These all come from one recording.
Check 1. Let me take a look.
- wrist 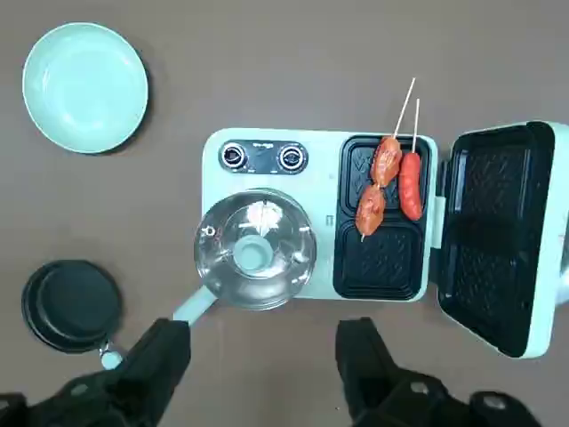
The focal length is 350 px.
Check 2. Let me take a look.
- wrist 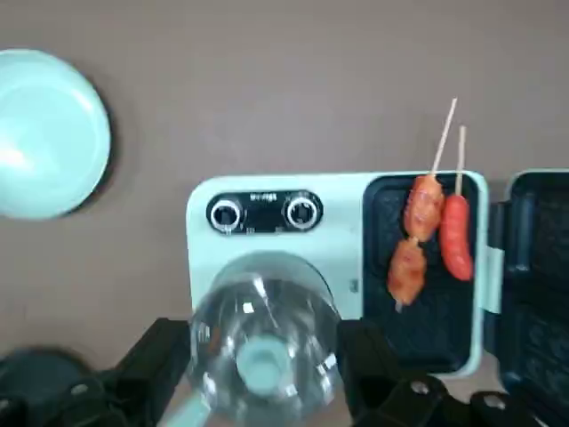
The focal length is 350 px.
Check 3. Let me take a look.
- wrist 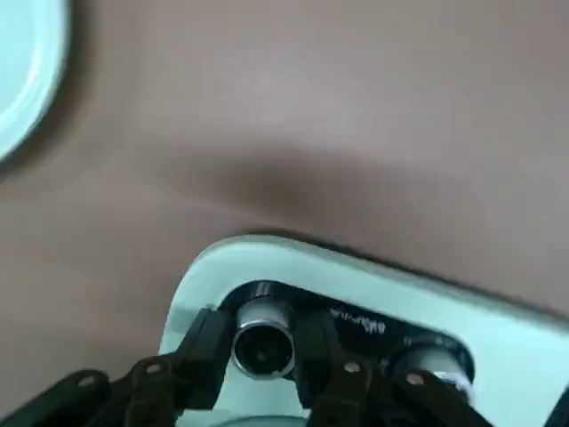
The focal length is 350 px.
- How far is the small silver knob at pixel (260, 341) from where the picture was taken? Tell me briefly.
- 15.4 centimetres or so.
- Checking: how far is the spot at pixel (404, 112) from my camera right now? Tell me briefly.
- Close to 19.8 centimetres.
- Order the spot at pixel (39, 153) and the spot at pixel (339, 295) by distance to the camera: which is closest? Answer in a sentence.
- It looks like the spot at pixel (339, 295) is nearer.
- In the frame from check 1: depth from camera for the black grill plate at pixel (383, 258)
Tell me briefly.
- 52.5 centimetres, roughly.
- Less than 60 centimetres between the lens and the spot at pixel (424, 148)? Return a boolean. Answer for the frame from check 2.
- true
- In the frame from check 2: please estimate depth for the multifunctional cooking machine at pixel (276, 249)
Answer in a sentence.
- I'd estimate 40.4 centimetres.
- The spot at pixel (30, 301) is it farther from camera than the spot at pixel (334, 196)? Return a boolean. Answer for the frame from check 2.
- true
